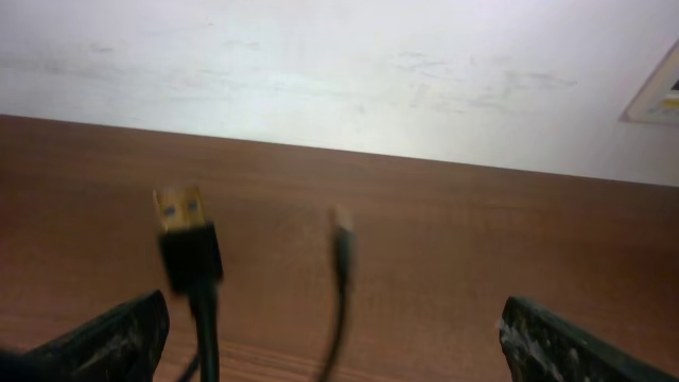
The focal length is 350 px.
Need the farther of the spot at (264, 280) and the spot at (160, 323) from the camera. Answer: The spot at (264, 280)
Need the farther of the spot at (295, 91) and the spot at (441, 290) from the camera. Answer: The spot at (295, 91)
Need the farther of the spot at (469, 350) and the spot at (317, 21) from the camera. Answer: The spot at (317, 21)
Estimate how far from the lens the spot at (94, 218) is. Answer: Around 559mm
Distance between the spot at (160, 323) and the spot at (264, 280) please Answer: Around 413mm
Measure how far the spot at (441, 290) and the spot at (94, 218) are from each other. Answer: Around 557mm
